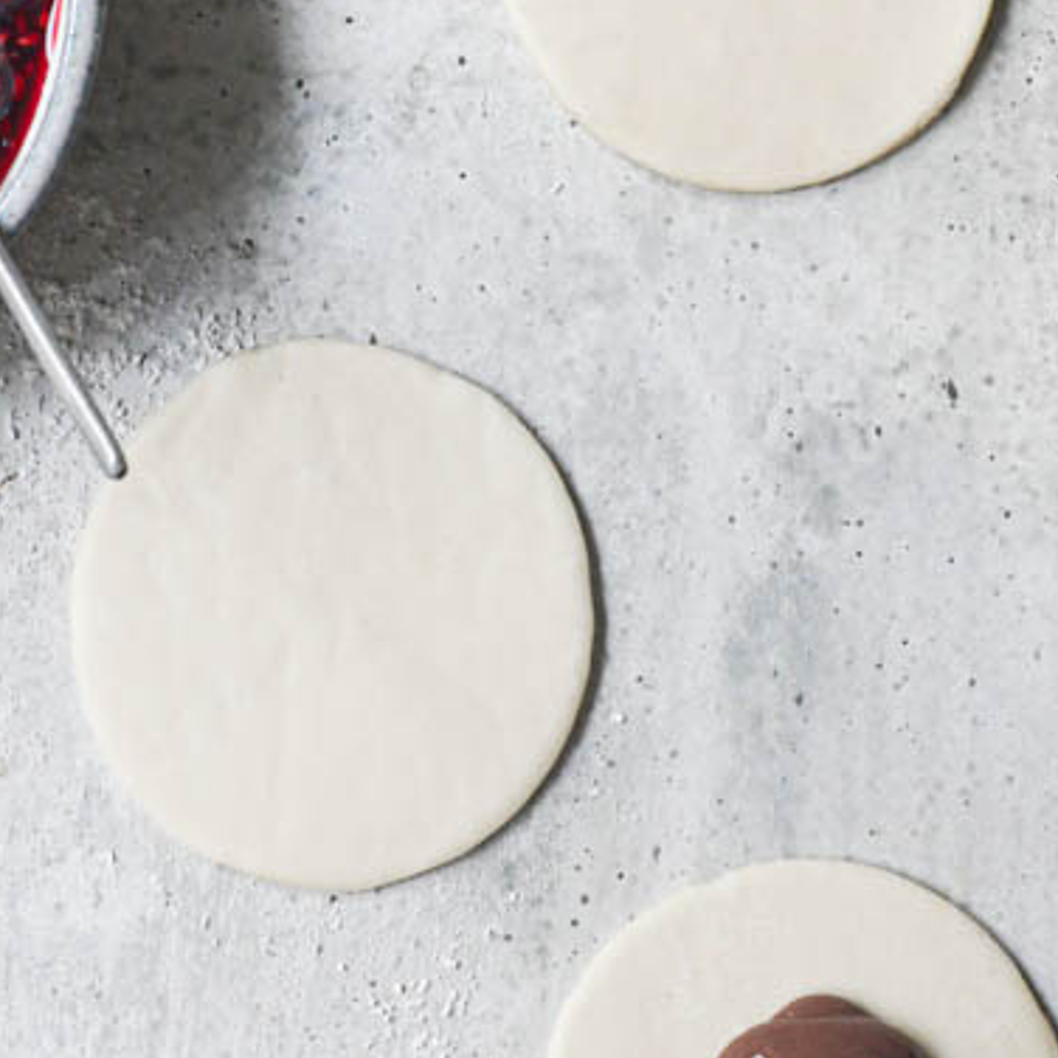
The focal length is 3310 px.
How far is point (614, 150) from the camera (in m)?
0.501
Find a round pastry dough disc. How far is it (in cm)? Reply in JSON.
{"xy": [330, 620], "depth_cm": 49.3}
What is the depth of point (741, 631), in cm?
50.7
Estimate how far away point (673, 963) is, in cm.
49.8
